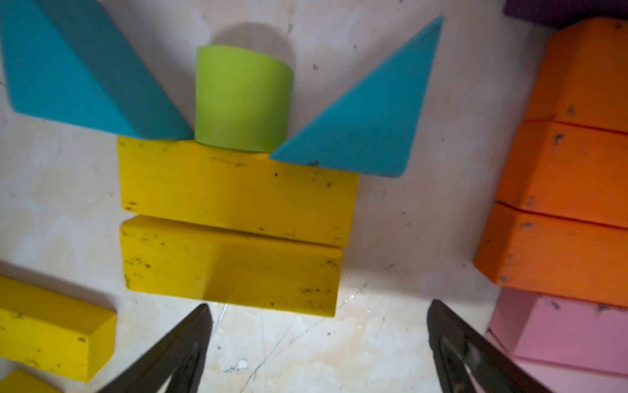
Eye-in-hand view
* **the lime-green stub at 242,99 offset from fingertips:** Left: 0.026 m, up: 0.081 m, forward: 0.018 m
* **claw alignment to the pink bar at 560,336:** Right: 0.101 m, down: 0.002 m
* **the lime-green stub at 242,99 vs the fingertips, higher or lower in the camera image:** Higher
